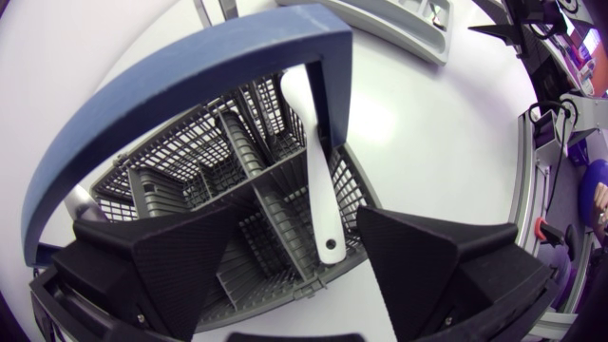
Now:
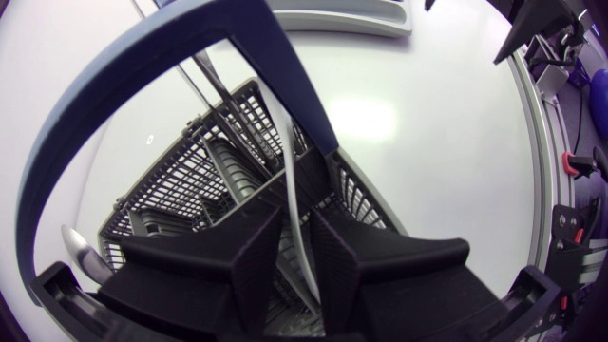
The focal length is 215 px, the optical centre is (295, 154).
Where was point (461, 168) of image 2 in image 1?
[448, 196]
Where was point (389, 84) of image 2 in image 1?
[411, 102]
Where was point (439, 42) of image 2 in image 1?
[464, 80]
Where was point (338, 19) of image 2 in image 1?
[385, 27]
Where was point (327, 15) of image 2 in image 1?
[376, 20]
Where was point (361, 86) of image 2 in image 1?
[386, 96]
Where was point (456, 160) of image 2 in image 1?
[446, 188]
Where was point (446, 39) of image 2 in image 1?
[471, 80]
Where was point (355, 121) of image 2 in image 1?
[373, 125]
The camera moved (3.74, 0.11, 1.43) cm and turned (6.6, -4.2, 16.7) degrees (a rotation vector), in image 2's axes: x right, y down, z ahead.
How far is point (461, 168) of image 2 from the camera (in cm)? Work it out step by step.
In image 1: (448, 196)
Lens distortion: too large to triangulate
Depth by eye ≈ 18.9 cm
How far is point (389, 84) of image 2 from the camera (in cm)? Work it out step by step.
In image 1: (411, 102)
Lens distortion: too large to triangulate
Depth by eye ≈ 25.1 cm
